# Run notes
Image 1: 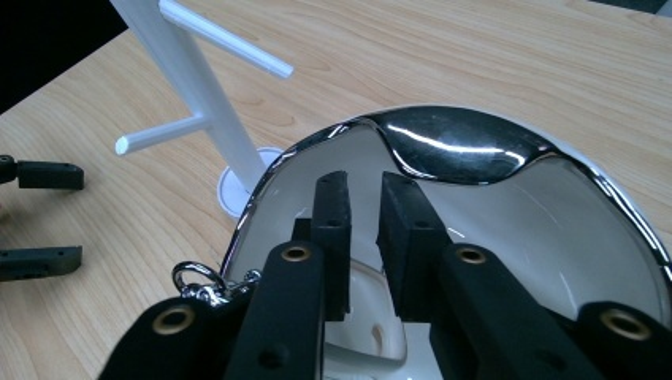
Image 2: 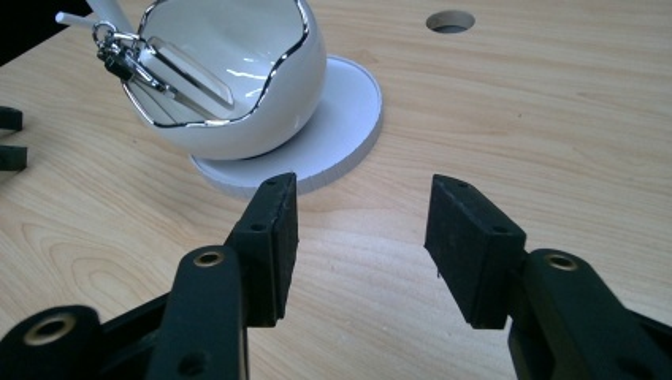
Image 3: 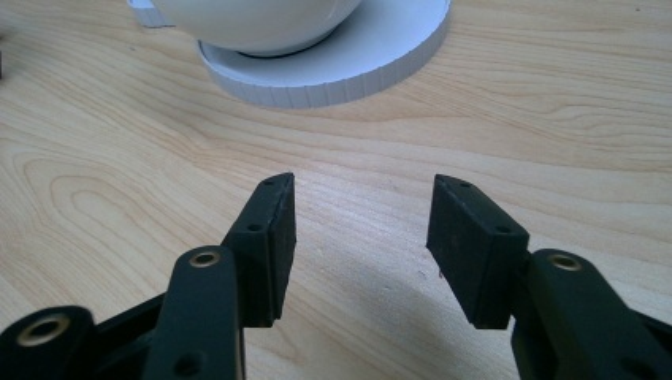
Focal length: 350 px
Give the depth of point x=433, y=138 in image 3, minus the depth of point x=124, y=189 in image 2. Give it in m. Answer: -0.116 m.
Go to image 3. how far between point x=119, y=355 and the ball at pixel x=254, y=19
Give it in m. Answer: Approximately 0.145 m.
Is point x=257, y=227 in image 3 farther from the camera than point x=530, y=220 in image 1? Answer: Nope.
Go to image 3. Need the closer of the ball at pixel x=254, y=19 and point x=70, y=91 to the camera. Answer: The ball at pixel x=254, y=19.
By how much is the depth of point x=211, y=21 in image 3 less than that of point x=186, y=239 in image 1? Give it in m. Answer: 0.077 m.
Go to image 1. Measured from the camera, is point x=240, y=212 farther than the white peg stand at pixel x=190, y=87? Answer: Yep.
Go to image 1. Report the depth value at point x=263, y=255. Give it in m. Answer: Approximately 0.133 m.
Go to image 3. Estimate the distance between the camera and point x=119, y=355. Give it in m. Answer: Approximately 0.061 m.
